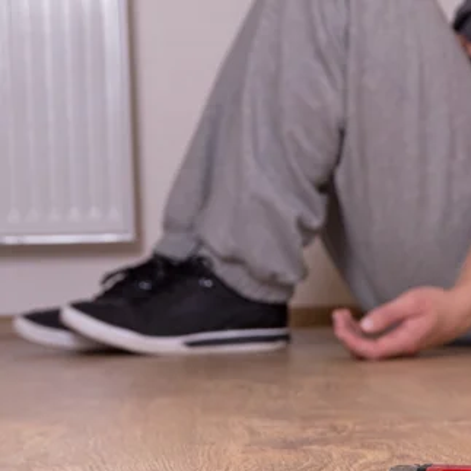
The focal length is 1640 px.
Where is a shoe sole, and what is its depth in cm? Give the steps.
Position in the image: (175, 341)
Edges: (61, 321), (286, 344)
Apparent size = √((286 - 61)² + (344 - 321)²) = 226 px
Real size ≈ 27.7 cm
Distance from the camera = focal length · real size / apparent size = 1640 · 27.7 / 226 = 201.0 cm
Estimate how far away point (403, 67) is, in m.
1.99
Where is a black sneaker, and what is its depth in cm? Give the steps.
Position in the image: (184, 318)
Edges: (61, 318), (286, 318)
Apparent size = 286 - 61 = 225 px
Real size ≈ 27.5 cm
Distance from the camera = focal length · real size / apparent size = 1640 · 27.5 / 225 = 200.4 cm
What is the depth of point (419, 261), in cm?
204.6
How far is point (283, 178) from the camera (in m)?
1.99
